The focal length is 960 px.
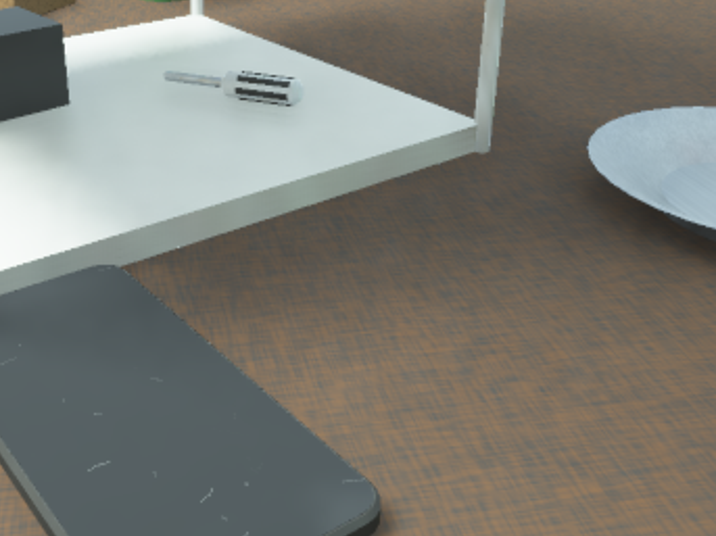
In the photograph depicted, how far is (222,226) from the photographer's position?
15.30 inches

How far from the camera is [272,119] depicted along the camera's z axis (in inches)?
18.39

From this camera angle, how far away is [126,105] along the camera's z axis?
1.570 ft

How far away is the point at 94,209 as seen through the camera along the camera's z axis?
0.373 m

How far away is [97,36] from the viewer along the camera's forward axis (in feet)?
1.926

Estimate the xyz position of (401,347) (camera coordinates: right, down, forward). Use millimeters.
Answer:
(14, 26, 326)

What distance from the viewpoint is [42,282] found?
334 mm

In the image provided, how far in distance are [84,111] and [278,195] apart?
0.133m

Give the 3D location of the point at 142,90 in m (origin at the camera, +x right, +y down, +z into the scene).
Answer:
(-0.115, -0.094, 0.499)

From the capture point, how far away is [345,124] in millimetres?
465

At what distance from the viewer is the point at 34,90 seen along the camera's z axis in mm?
459

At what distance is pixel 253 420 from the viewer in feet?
0.901

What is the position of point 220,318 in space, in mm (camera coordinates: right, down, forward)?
(-48, 18, 335)
